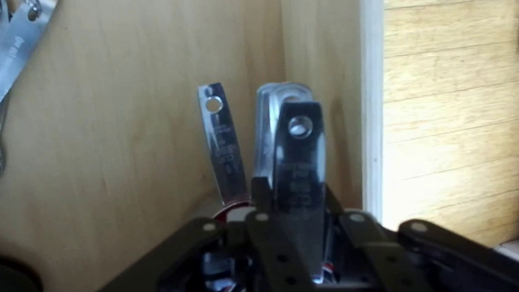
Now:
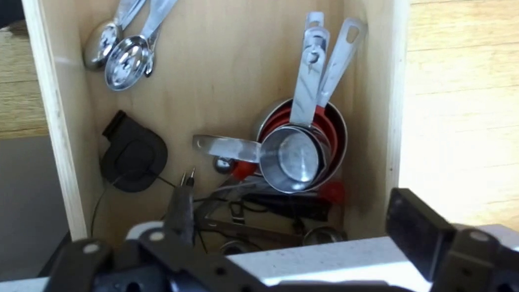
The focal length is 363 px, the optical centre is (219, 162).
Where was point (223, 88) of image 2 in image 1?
[120, 182]
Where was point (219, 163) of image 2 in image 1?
hidden
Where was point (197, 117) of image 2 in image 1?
[84, 227]
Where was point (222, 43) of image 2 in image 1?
[111, 119]
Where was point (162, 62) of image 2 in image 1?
[16, 154]
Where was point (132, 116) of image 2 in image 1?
out of view
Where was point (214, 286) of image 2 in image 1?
on the gripper
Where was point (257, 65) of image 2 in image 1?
[167, 146]
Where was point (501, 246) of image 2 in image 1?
on the gripper
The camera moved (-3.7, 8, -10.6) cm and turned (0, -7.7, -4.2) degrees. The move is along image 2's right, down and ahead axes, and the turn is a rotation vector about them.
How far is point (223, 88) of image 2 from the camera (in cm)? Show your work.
Match in image 1: (120, 182)
Lens distortion: small
With the camera's turn undone = (120, 182) rotated by (0, 7.7, 4.2) degrees = (170, 176)
Shift in y = 176 - 88 = 88 px
Pixels from centre = 176 - 162 = 14 px
Depth = (focal length * move down - pixels from centre * move ahead) / shift = (363 * 8 - 14 * (-10.6)) / 88 = (2904 - (-148.4)) / 88 = 3052.4 / 88 = 34.7 cm
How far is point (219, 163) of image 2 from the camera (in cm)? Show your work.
Match in image 1: hidden, so can't triangulate
Depth by eye ~ 36.2 cm
